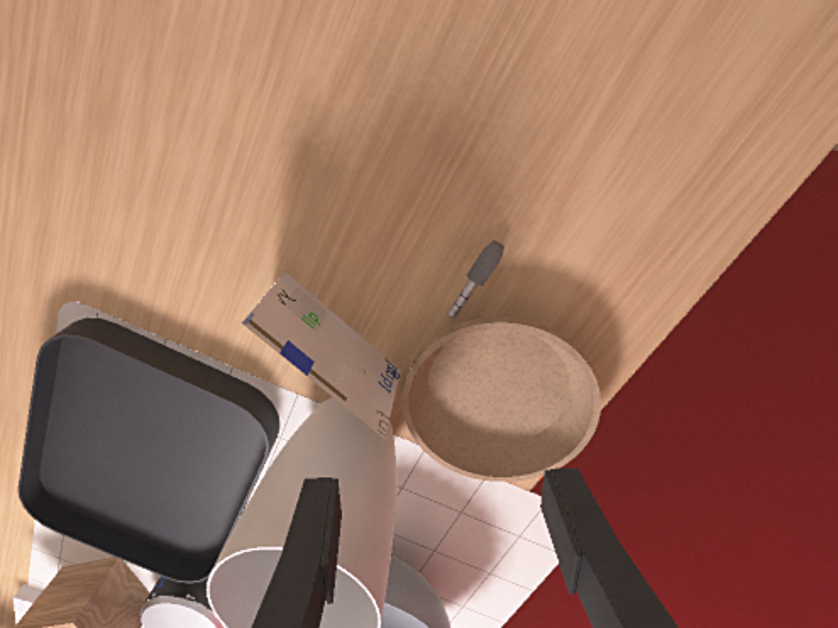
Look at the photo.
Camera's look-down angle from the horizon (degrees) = 62
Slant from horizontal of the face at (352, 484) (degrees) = 87
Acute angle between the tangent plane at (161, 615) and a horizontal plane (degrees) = 0
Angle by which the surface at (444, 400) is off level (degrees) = 0
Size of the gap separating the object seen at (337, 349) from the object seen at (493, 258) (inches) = 2
